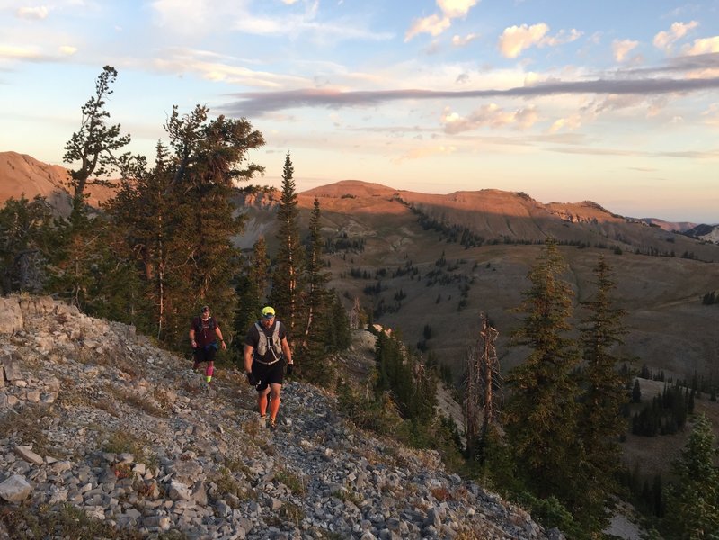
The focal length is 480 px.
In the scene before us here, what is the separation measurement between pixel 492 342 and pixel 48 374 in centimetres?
2404

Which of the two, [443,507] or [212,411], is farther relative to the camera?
[212,411]

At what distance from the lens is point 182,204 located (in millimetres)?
30609

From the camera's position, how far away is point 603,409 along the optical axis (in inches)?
1115

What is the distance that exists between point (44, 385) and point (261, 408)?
5272 mm

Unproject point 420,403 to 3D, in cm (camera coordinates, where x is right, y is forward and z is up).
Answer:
(792, 6228, -1742)

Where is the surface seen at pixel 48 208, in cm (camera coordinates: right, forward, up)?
(-2062, 3169, 409)

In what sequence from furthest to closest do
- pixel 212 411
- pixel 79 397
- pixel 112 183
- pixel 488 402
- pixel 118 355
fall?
pixel 112 183
pixel 488 402
pixel 118 355
pixel 212 411
pixel 79 397

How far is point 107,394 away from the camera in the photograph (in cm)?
1111

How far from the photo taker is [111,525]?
608 centimetres

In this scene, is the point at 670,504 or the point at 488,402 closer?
the point at 488,402

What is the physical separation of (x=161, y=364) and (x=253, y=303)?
2784 centimetres

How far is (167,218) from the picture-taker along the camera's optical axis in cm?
2956

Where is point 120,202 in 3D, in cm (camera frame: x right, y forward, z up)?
(-1528, 3056, 435)

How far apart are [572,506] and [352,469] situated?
20697mm

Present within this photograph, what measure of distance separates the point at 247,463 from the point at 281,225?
31622 mm

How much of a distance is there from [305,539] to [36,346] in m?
9.60

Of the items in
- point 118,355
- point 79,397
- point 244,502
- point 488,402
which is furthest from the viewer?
point 488,402

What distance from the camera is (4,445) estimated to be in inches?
278

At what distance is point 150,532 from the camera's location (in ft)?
20.6

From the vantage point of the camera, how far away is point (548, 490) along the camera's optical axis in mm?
25547

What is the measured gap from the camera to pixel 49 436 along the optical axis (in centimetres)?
784
